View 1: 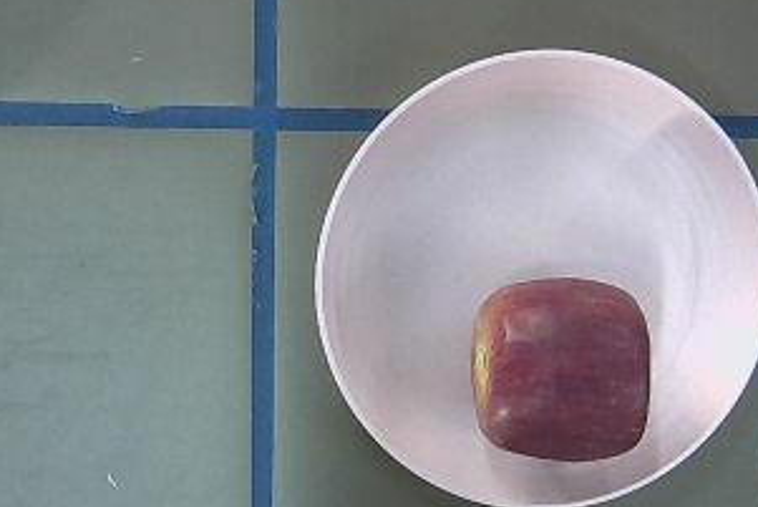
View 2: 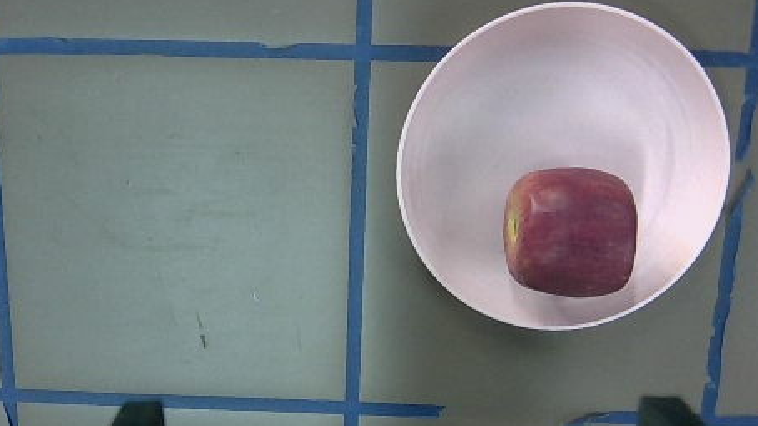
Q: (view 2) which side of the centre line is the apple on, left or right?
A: right
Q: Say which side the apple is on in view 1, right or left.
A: right
